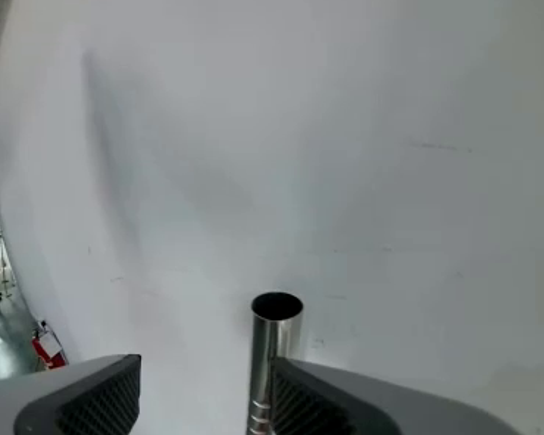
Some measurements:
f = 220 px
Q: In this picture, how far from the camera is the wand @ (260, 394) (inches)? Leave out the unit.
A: 5.0
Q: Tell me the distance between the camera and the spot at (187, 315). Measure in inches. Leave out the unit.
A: 7.1
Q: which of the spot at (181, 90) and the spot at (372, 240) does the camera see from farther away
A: spot at (181, 90)
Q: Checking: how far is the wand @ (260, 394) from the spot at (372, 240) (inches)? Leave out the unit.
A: 4.8
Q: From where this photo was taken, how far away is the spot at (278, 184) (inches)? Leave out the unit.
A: 4.9
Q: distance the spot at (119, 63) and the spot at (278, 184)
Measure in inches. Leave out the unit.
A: 7.3
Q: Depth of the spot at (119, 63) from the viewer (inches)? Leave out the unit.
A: 6.1
